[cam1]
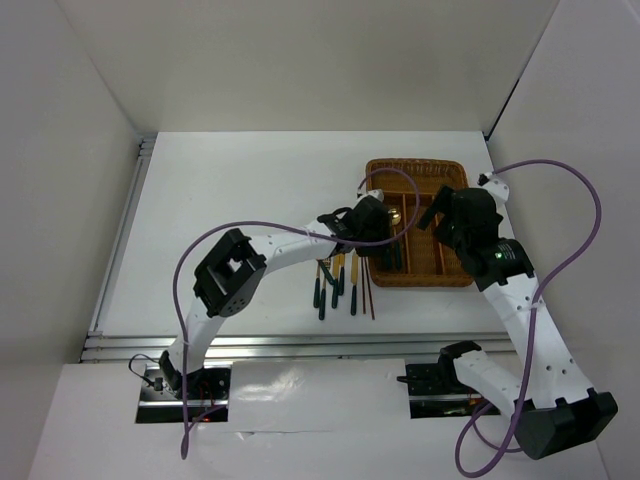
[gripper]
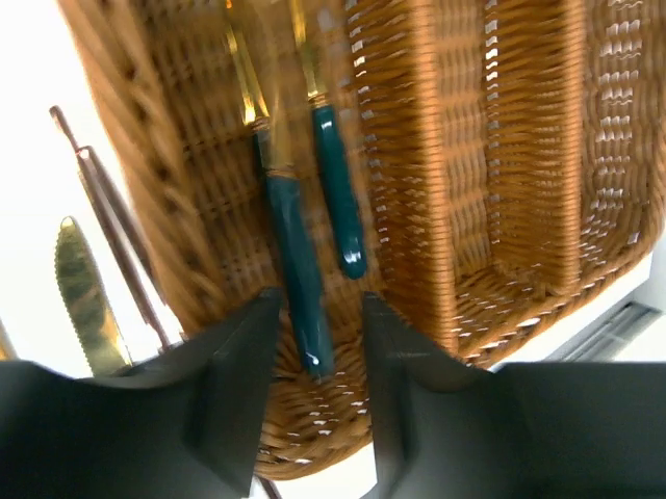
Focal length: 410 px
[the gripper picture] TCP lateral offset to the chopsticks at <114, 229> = left by 8 cm
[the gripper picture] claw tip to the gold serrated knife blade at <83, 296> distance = 9 cm
